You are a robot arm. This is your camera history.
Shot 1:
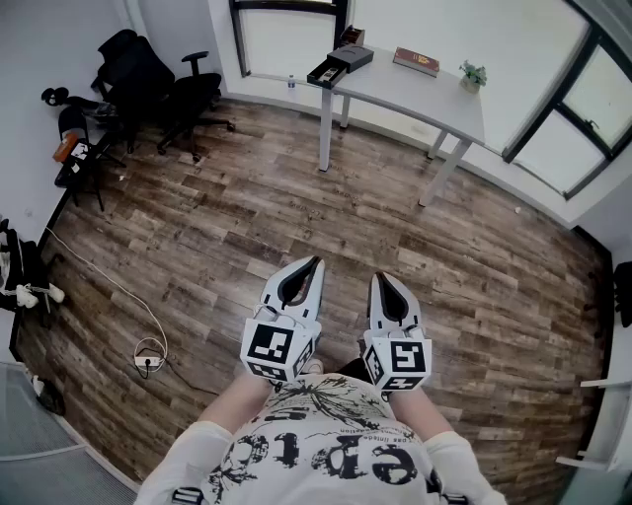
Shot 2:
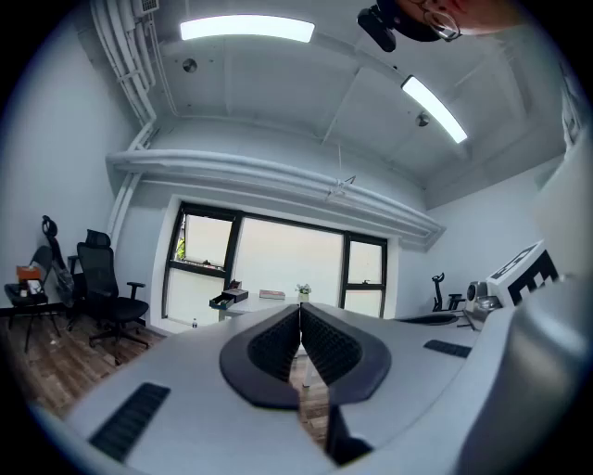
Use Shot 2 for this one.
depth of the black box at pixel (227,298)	3.4 feet
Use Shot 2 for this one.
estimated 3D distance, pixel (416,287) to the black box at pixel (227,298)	10.1 feet
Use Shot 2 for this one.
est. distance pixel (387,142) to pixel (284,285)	9.5 feet
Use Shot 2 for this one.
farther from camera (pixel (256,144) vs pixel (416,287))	pixel (416,287)
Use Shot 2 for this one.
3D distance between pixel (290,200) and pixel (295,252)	2.4 feet
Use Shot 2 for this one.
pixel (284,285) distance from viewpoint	6.2 feet
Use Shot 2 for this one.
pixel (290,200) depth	5.8 feet
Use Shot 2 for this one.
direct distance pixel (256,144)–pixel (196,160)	3.0 feet
